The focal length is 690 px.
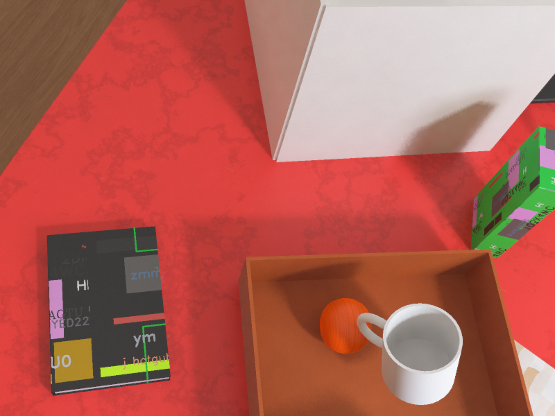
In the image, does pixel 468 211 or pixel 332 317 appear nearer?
pixel 332 317

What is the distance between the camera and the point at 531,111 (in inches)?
41.17

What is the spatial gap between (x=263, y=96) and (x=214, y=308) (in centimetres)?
31.1

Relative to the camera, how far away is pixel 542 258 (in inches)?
36.68

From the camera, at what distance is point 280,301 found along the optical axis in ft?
2.752

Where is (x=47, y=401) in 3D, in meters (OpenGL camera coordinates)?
(-0.249, -0.209, -0.748)

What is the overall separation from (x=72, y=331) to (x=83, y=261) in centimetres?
8.3

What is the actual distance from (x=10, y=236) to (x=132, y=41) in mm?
332

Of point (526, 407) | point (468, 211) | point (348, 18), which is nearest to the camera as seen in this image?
point (348, 18)

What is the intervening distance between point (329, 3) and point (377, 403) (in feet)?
1.480

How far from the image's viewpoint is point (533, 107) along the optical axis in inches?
41.35

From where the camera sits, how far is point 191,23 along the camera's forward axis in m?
1.015

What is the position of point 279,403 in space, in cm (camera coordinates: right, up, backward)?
(0.2, -22.2, -78.4)

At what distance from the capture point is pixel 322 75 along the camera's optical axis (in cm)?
77.0

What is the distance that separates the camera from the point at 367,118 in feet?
2.845

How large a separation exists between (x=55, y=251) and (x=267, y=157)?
0.987 feet

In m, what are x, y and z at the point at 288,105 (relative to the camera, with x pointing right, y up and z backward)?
(0.014, 0.123, -0.822)

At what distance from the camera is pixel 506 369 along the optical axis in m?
0.798

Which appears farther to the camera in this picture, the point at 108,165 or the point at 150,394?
the point at 108,165

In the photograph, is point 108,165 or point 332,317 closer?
point 332,317

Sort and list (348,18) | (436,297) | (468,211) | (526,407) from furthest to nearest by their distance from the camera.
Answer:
(468,211) > (436,297) > (526,407) > (348,18)

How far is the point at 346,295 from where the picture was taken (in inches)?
33.73

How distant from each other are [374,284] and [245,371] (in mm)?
199
